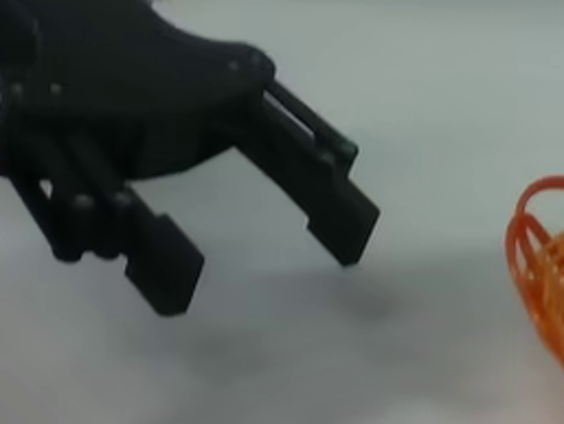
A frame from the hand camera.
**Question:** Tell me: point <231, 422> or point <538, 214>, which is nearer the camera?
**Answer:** It's point <231, 422>.

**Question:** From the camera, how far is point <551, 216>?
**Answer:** Looks like 0.481 m.

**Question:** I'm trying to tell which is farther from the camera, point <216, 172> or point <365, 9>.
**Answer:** Probably point <365, 9>.

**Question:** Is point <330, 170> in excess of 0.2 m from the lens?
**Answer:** Yes.

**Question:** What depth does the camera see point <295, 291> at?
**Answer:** 0.440 m.

